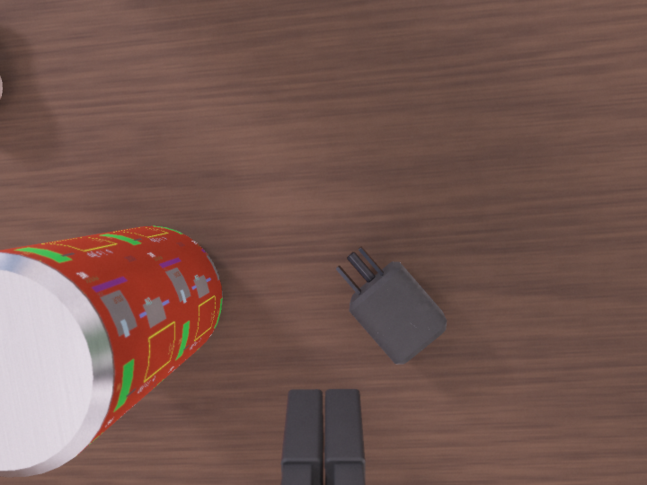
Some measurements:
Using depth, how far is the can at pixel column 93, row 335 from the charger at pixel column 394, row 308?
Approx. 12.4 cm.
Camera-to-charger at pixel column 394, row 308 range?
Approx. 24.6 cm.
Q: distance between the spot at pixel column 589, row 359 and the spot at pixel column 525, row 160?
Approx. 9.5 cm.
